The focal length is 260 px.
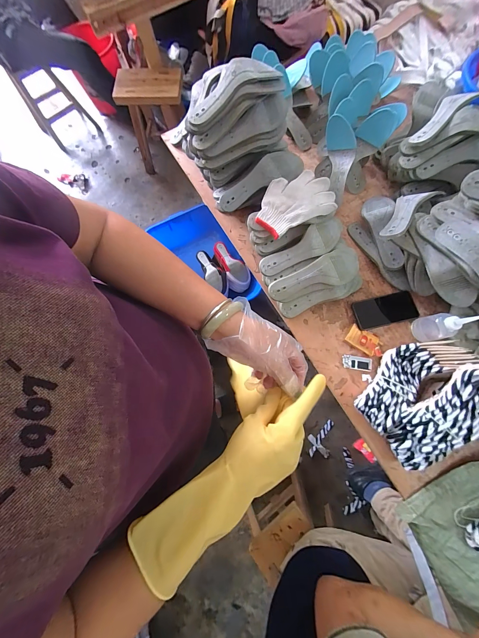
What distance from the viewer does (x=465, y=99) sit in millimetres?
562

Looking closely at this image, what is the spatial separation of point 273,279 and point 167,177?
1357 millimetres

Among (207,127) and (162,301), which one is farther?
(207,127)

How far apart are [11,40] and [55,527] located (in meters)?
2.018

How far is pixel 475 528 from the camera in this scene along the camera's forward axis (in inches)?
22.32

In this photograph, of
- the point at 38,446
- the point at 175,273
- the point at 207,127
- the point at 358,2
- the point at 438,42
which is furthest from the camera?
the point at 358,2

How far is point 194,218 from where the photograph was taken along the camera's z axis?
146.6cm

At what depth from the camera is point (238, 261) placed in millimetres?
1330

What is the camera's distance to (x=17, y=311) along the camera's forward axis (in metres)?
0.151

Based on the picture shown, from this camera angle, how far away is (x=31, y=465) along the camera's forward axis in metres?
0.145

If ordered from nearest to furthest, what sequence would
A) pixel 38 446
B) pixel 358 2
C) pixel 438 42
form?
1. pixel 38 446
2. pixel 438 42
3. pixel 358 2

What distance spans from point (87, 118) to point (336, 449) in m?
2.514

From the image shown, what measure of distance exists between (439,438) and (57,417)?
2.103 ft

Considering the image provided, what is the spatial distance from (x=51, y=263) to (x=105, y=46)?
6.935ft

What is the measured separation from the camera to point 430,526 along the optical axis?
1.888 ft

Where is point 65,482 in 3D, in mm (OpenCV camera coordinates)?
(-96, 89, 154)

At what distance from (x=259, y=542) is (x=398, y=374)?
66.7 cm

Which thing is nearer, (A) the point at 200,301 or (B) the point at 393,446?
(A) the point at 200,301

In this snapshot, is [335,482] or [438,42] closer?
[438,42]

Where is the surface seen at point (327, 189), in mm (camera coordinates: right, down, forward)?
(222, -331, 621)

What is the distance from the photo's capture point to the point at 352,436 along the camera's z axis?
4.182ft

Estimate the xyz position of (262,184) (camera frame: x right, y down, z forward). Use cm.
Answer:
(6.3, -35.7, 65.1)

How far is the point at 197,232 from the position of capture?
60.21 inches
